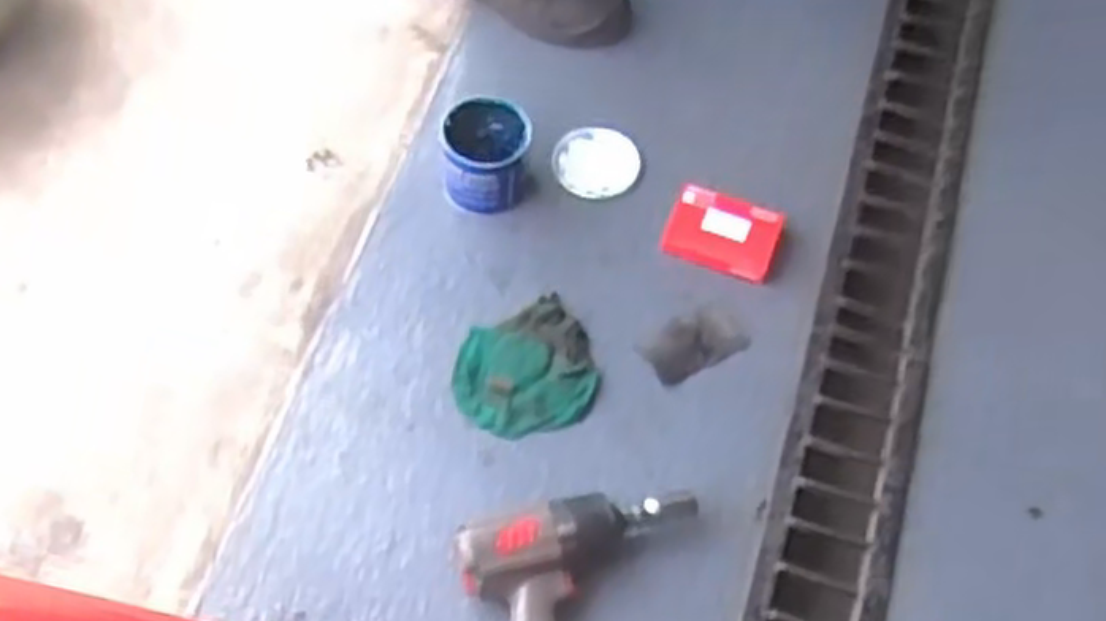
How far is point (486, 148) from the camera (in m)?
1.331
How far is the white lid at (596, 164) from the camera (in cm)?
143.2
